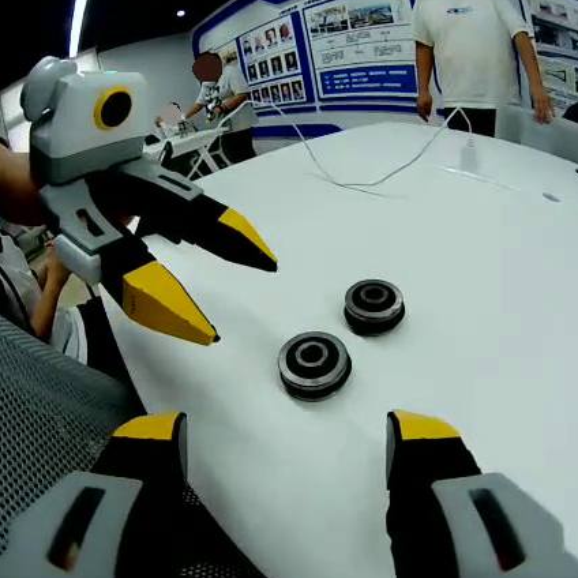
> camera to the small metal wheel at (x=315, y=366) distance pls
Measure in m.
0.156 metres.
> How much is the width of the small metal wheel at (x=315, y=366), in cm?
4.2 centimetres.
